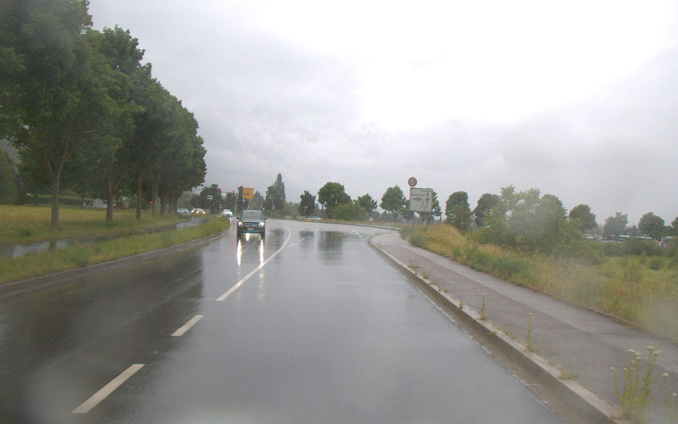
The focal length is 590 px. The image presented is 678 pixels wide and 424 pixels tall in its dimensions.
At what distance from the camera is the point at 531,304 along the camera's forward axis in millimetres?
9741

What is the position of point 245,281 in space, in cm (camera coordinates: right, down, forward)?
(-218, 155, 1369)

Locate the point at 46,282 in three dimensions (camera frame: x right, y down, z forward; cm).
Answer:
(-602, 137, 1211)

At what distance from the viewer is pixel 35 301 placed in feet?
39.4

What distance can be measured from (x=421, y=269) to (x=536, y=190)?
1566 cm

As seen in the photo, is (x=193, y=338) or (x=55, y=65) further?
(x=55, y=65)

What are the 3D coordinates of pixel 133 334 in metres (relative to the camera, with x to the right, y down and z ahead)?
(-2.59, 1.47, 7.44)

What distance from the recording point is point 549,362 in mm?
5764

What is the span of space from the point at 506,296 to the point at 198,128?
193 feet

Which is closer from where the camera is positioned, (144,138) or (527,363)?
(527,363)

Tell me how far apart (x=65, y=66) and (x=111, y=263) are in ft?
21.8

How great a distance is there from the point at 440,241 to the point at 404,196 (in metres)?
11.4

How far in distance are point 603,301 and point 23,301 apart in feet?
35.3

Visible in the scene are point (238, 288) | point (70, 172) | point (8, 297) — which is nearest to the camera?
point (8, 297)

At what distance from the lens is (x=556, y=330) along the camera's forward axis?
736 cm

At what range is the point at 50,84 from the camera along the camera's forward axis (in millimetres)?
20520

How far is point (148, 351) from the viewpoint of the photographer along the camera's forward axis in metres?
6.70

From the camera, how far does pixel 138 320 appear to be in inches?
336

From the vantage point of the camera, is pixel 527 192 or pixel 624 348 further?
pixel 527 192

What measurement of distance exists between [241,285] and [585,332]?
24.8 feet

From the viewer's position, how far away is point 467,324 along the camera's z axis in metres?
8.64

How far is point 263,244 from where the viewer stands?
3919cm

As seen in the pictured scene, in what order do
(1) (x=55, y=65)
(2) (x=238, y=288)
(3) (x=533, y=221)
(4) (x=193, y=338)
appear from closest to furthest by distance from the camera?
(4) (x=193, y=338), (2) (x=238, y=288), (1) (x=55, y=65), (3) (x=533, y=221)
